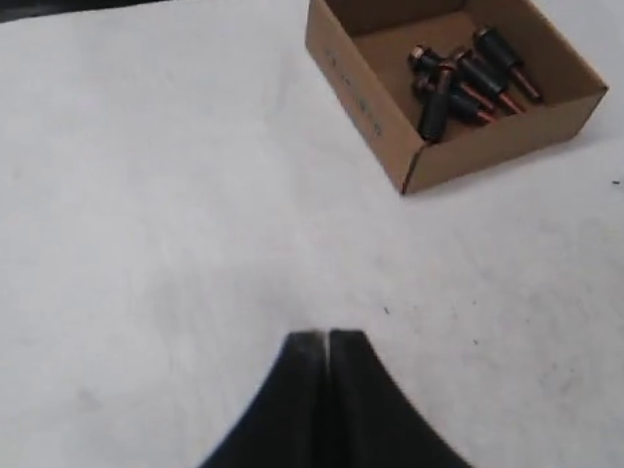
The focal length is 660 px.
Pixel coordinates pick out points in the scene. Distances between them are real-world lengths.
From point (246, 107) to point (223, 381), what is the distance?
21.2 centimetres

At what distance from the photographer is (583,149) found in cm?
50.8

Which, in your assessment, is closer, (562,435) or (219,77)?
(562,435)

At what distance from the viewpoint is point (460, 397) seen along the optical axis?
374 millimetres

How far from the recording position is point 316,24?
488 millimetres

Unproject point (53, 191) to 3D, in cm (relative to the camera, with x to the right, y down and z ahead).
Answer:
(-16.2, -2.7, 41.7)

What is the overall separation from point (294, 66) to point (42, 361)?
289 mm

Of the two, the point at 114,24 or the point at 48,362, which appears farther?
the point at 114,24

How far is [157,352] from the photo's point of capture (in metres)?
0.364

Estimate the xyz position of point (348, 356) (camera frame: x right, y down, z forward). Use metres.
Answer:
(0.006, 0.019, 0.105)

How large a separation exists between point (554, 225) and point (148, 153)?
0.932ft

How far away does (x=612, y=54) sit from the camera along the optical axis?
22.45 inches

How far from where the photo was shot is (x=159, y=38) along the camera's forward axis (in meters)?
0.518

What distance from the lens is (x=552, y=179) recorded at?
1.600 feet

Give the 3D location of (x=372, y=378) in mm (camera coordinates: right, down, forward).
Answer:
(9, 21, 98)

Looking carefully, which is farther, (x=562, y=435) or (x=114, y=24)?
(x=114, y=24)

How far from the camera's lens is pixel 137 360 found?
359mm

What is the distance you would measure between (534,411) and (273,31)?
350mm

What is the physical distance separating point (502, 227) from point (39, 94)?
1.100 ft

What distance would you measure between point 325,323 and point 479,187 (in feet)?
0.536

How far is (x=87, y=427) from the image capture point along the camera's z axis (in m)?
0.335
